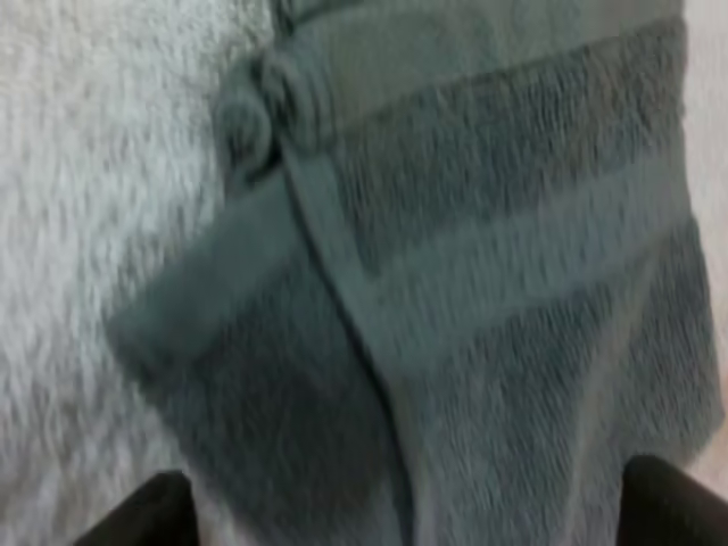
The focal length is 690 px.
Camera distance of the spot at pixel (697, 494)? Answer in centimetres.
8.0
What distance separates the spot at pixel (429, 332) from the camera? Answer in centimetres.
15.0
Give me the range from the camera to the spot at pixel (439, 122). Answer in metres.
0.150
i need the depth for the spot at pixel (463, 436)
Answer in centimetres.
14.3
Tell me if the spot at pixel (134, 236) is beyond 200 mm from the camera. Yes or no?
no
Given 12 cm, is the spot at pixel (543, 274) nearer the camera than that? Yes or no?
no
